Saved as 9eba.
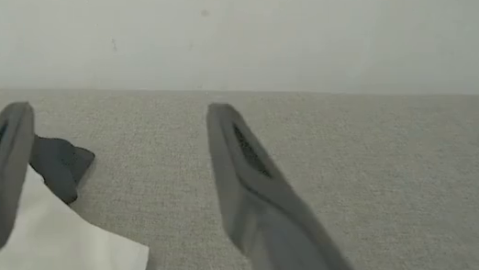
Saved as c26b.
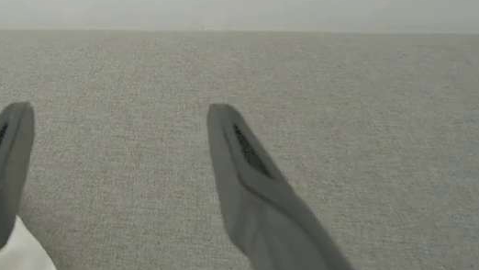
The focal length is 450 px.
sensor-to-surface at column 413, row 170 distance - 325 mm
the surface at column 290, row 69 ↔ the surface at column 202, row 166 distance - 150 mm
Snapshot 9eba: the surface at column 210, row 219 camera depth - 325 mm
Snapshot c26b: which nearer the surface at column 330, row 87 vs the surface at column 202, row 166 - the surface at column 202, row 166
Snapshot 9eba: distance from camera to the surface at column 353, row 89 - 673 mm
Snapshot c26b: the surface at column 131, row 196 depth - 275 mm
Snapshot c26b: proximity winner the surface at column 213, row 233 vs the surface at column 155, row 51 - the surface at column 213, row 233
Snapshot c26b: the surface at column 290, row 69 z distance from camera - 413 mm
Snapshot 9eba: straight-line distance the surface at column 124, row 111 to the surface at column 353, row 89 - 352 mm
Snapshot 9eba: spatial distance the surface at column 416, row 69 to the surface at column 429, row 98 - 153 mm
